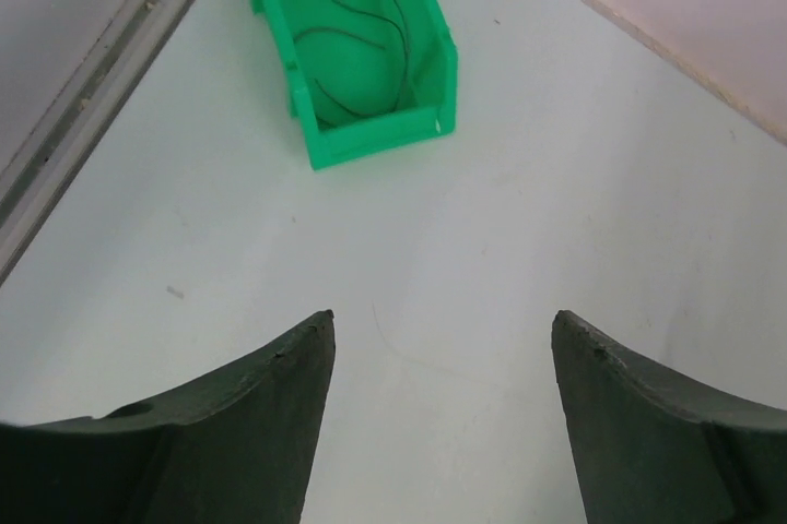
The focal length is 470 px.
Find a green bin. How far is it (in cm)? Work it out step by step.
Pixel: (375, 124)
Opposite edges: (287, 84), (453, 39)
Apparent span = sqrt((453 - 287)^2 + (84 - 39)^2) = 172 px
Physical span ≈ 12.5 cm
Depth = focal length * physical span / apparent span = 470 * 12.5 / 172 = 34.2 cm
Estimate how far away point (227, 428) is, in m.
0.075
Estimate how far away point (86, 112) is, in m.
0.338
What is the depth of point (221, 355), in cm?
34.2
